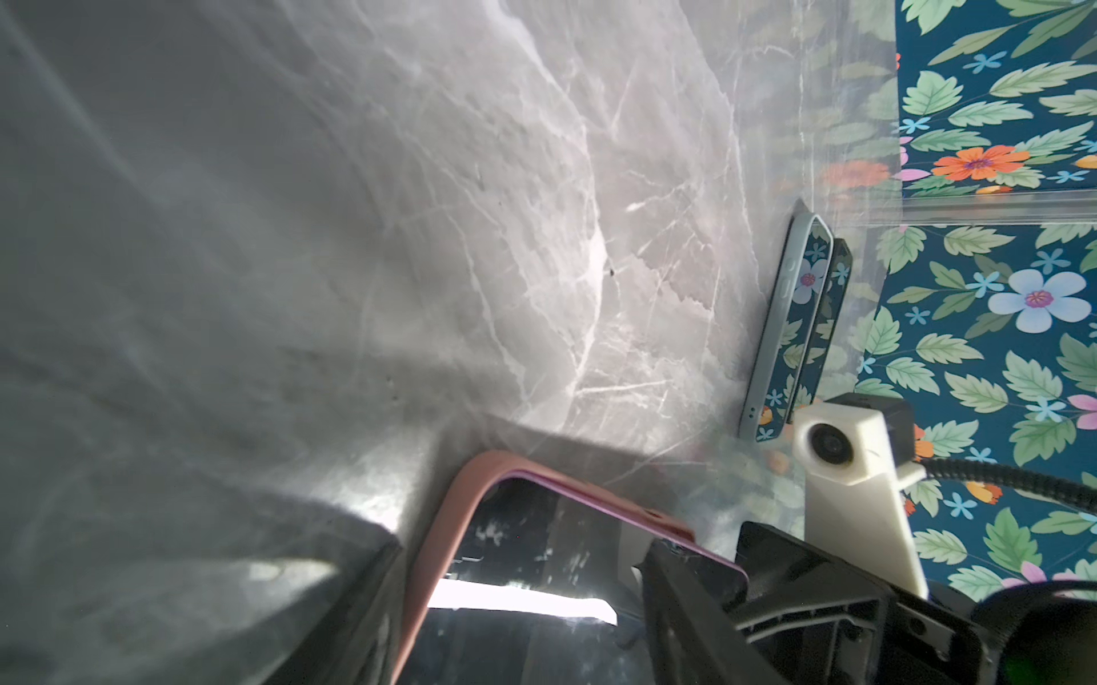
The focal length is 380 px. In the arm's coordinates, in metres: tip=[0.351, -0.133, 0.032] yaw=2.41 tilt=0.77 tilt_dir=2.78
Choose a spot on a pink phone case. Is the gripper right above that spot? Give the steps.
Pink phone case: at (493, 467)
Going straight down, the gripper lands at: (494, 541)
Error right in the picture ≈ 0.002 m
Error up in the picture ≈ 0.018 m
Picture right, in the arm's axes = (cos(yaw), sin(yaw)) = (cos(2.41), sin(2.41)) = (-0.744, 0.668)
Picture up, in the arm's axes = (-sin(yaw), cos(yaw)) = (-0.668, -0.744)
Move = error right × picture right + error up × picture up = 0.002 × (-0.744, 0.668) + 0.018 × (-0.668, -0.744) = (-0.014, -0.012) m
Target = tip + move = (0.351, -0.133) + (-0.014, -0.012) = (0.337, -0.145) m
Length of the move = √((-0.014)² + (-0.012)²) = 0.018 m
Lined up (within 0.02 m)? 0.018 < 0.02, so yes
